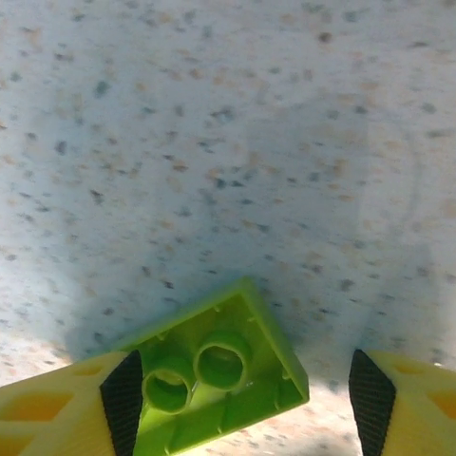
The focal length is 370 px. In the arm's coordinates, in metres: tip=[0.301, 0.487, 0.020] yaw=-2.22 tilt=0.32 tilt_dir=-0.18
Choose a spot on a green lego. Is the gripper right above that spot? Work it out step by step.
Green lego: at (212, 380)
Where the gripper would land: (247, 369)
Offset right in the picture ≈ -0.009 m
Offset up in the picture ≈ -0.003 m
Picture right, in the arm's axes = (cos(yaw), sin(yaw)) = (cos(-2.22), sin(-2.22)) = (-0.605, -0.797)
Picture up, in the arm's axes = (-sin(yaw), cos(yaw)) = (0.797, -0.605)
Move = offset right × picture right + offset up × picture up = -0.009 × (-0.605, -0.797) + (-0.003) × (0.797, -0.605) = (0.003, 0.009) m
Target = tip + move = (0.301, 0.487) + (0.003, 0.009) = (0.304, 0.496) m
Distance to move = √(0.003² + 0.009²) = 0.009 m
Lined up (within 0.02 m)? 0.009 < 0.02, so yes
